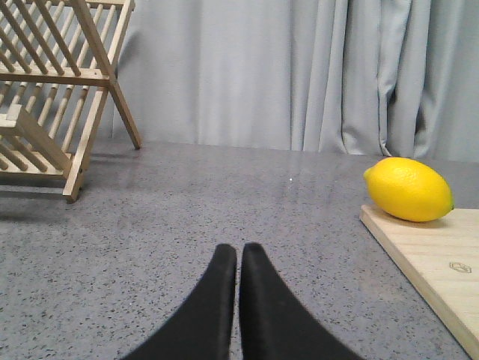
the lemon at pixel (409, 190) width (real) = 2.5 inches
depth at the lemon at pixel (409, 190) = 14.8 inches
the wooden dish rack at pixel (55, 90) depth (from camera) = 21.4 inches
